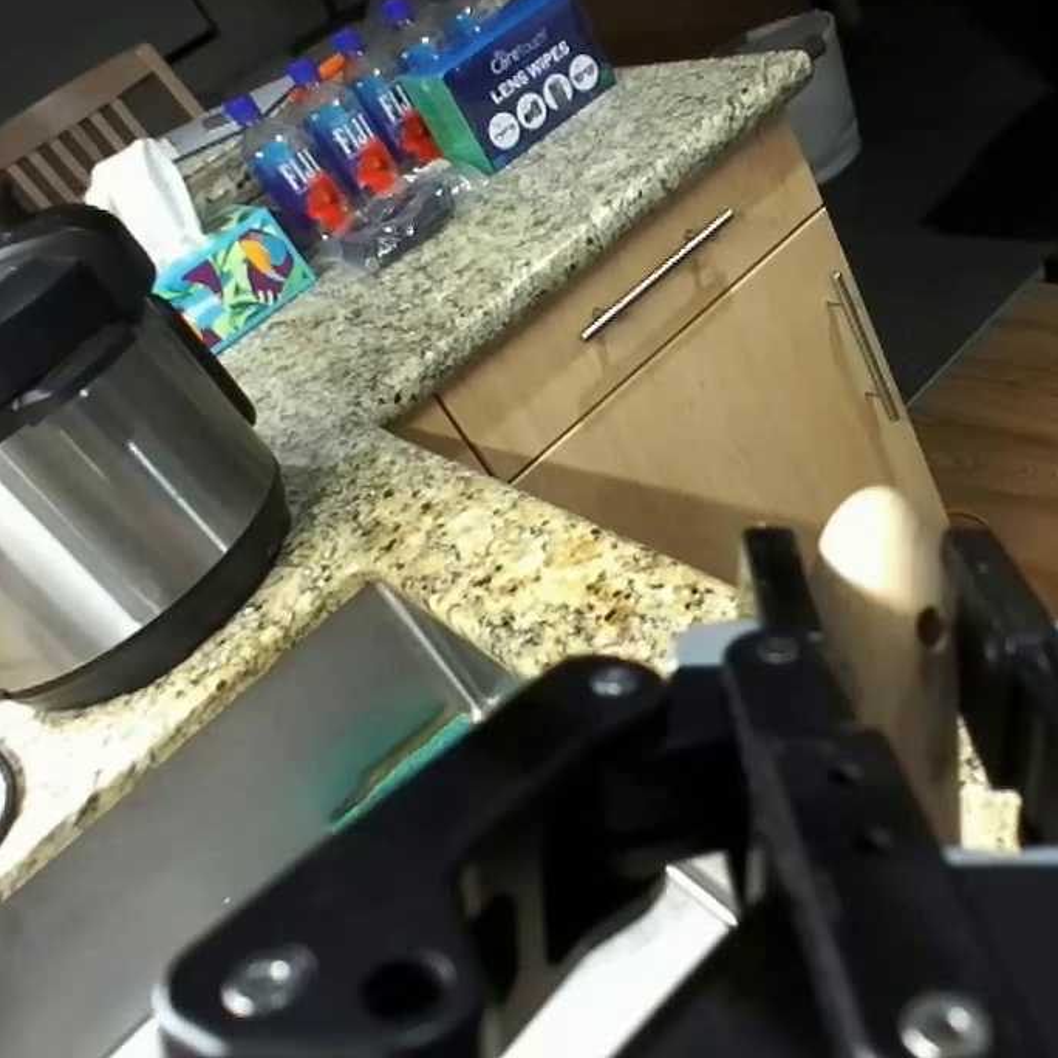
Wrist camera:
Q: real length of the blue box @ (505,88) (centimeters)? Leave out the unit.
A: 19.9
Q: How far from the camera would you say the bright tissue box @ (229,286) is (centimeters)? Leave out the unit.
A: 113.9
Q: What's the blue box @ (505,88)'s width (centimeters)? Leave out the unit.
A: 11.6
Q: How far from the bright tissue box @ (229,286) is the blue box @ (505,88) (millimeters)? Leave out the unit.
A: 346
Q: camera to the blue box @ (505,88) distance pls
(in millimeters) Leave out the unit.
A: 1176
